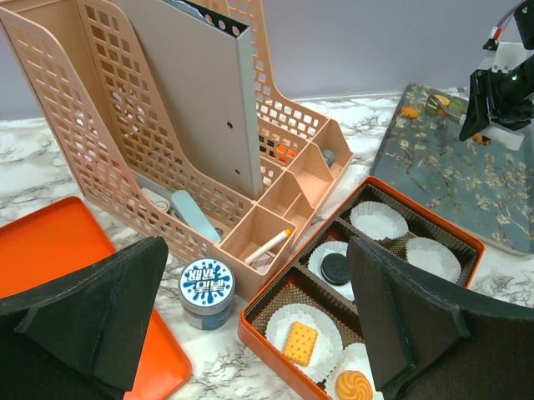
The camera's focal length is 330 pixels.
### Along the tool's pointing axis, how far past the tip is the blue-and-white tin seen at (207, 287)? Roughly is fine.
8 centimeters

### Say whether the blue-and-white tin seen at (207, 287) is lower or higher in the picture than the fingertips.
lower

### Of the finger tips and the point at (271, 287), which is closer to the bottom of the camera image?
the point at (271, 287)

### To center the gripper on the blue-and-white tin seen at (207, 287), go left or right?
left

